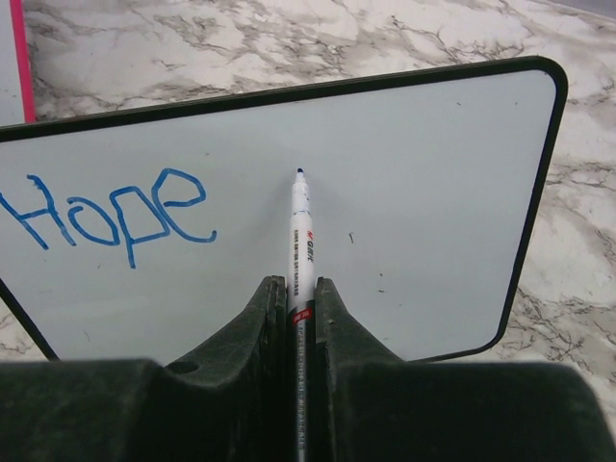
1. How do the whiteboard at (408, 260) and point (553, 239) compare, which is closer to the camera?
The whiteboard at (408, 260) is closer to the camera.
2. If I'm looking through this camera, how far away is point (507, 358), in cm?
Somewhere near 33.7 centimetres.
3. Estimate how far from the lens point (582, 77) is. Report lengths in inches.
Somewhere near 17.3 inches.
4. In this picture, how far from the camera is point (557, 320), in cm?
That's 34.8 centimetres.
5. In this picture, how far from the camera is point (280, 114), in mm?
It's roughly 187 millimetres from the lens.
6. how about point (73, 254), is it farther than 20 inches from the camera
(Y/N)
N.
